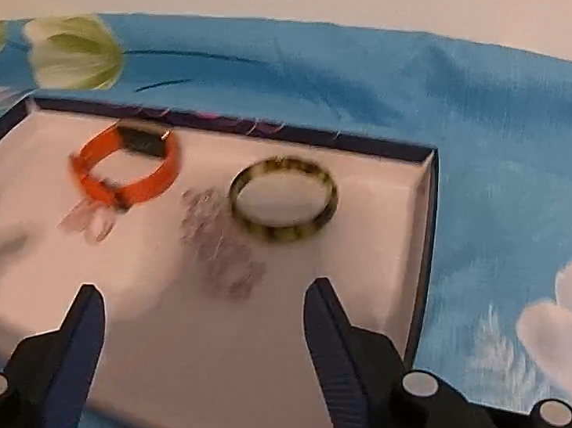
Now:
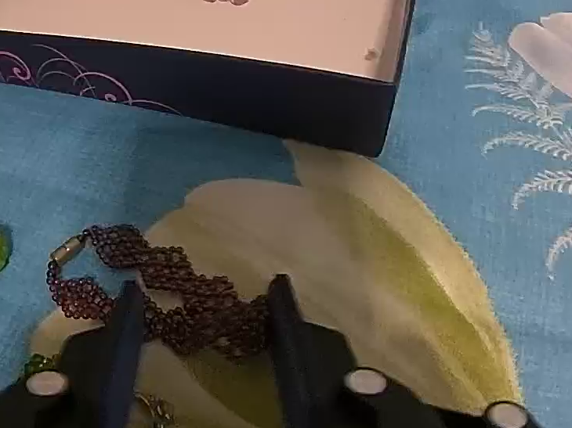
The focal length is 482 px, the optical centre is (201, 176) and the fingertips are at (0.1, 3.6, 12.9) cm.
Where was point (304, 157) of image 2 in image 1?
out of view
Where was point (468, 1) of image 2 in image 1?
[482, 273]
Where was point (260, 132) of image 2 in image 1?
out of view
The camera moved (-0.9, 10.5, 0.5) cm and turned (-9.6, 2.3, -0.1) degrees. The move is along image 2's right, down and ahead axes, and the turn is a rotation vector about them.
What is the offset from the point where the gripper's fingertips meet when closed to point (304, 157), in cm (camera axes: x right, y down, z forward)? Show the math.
In image 1: out of view, so can't triangulate
Estimated depth ≈ 15.9 cm
Right of the camera = (x − centre x) × depth ÷ focal length = (304 − 201) × 15.9 ÷ 482 = 3.4 cm
Down from the camera = (y − centre y) × depth ÷ focal length = (157 − 176) × 15.9 ÷ 482 = -0.6 cm
Offset = (right, down, depth) − fingertips = (3.4, -0.6, 15.9) − (0.1, 3.6, 12.9) = (3.3, -4.2, 3.0) cm
Between the fingers? no
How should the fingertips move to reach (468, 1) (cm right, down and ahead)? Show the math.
In image 1: (482, 273)
Lens distortion: too large to triangulate
Estimated depth ≈ 21.4 cm
Right of the camera ≈ 14.2 cm
Down from the camera ≈ -9.2 cm
Offset = (right, down, depth) − fingertips = (14.2, -9.2, 21.4) − (0.1, 3.6, 12.9) = (14.1, -12.8, 8.5) cm
Between the fingers? no
